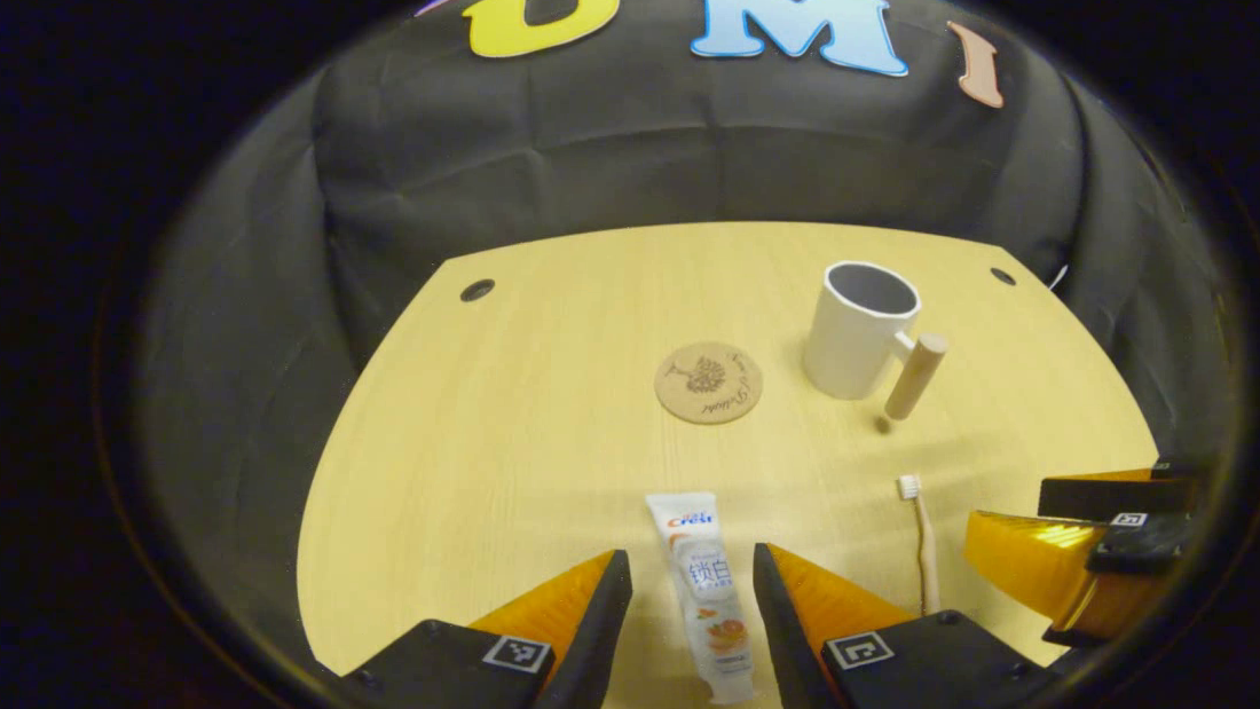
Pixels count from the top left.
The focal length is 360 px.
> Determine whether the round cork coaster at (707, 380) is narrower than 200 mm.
yep
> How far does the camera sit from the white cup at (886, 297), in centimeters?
about 27.6 cm
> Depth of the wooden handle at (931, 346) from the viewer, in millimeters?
about 192 mm
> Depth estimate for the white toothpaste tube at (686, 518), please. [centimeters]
about 22.0 cm
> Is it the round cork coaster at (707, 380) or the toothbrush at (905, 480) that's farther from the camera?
the round cork coaster
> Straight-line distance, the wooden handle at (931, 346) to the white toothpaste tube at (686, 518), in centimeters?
about 20.3 cm
